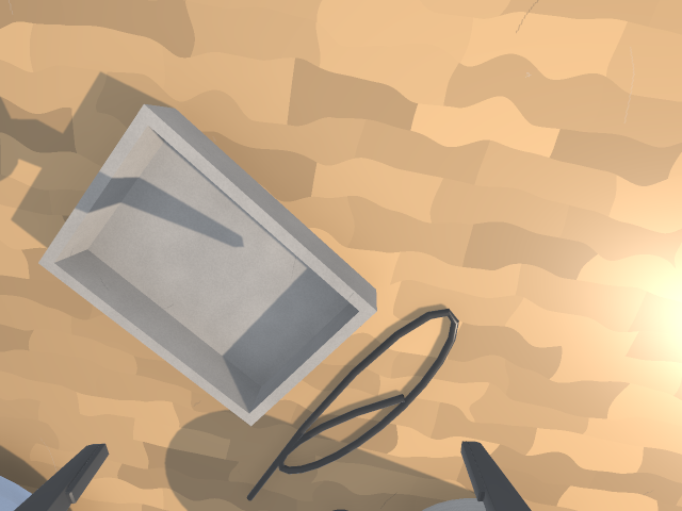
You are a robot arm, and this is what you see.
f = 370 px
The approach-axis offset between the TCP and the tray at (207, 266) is 76 millimetres.
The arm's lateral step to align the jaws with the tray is 45 millimetres left.
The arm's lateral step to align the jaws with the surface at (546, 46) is 91 millimetres right.
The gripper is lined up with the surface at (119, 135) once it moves 78 millimetres left and 81 millimetres up.
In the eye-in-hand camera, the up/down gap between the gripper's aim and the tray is 24 millimetres up.
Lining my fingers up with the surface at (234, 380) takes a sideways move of 35 millimetres left.
